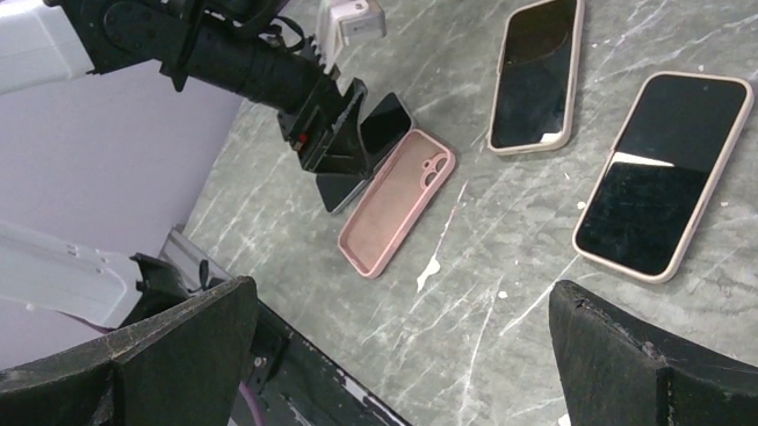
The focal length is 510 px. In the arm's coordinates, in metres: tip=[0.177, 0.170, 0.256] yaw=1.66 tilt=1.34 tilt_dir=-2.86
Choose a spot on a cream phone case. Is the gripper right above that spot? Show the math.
Cream phone case: at (599, 260)
Going straight down, the gripper lands at: (653, 370)
Offset right in the image ≈ -0.021 m
Offset up in the image ≈ 0.076 m
Image right, in the arm's axes = (cos(yaw), sin(yaw)) = (cos(1.66), sin(1.66)) = (-0.089, 0.996)
Image up, in the arm's axes = (-sin(yaw), cos(yaw)) = (-0.996, -0.089)
Move = offset right × image right + offset up × image up = -0.021 × (-0.089, 0.996) + 0.076 × (-0.996, -0.089) = (-0.074, -0.028) m
Goal = tip + move = (0.177, 0.170) + (-0.074, -0.028) = (0.103, 0.142) m
Distance to move = √((-0.074)² + (-0.028)²) = 0.079 m
Lined up (within 0.02 m)? 0.079 ≥ 0.02, so no
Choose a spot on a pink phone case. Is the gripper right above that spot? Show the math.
Pink phone case: at (418, 167)
Going straight down, the gripper lands at: (653, 370)
Offset right in the image ≈ -0.195 m
Offset up in the image ≈ 0.215 m
Image right, in the arm's axes = (cos(yaw), sin(yaw)) = (cos(1.66), sin(1.66)) = (-0.089, 0.996)
Image up, in the arm's axes = (-sin(yaw), cos(yaw)) = (-0.996, -0.089)
Move = offset right × image right + offset up × image up = -0.195 × (-0.089, 0.996) + 0.215 × (-0.996, -0.089) = (-0.197, -0.213) m
Goal = tip + move = (0.177, 0.170) + (-0.197, -0.213) = (-0.020, -0.043) m
Distance to move = √((-0.197)² + (-0.213)²) = 0.290 m
Lined up (within 0.02 m)? 0.290 ≥ 0.02, so no
